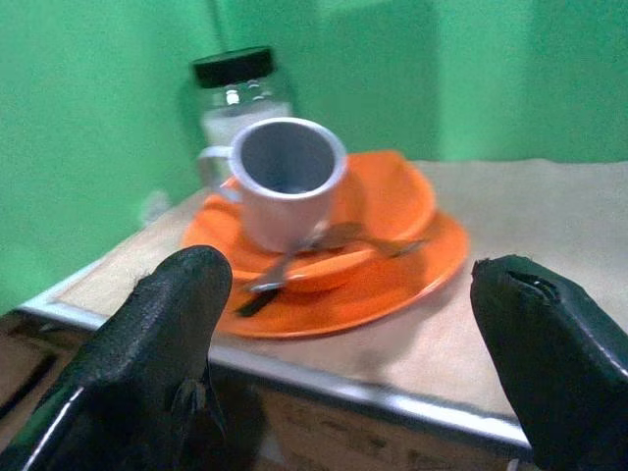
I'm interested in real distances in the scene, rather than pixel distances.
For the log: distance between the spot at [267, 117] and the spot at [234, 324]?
approximately 10.0in
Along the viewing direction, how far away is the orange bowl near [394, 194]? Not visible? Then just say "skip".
approximately 12.6in
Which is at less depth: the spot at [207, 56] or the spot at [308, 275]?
the spot at [308, 275]
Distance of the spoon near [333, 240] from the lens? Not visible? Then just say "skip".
approximately 11.9in
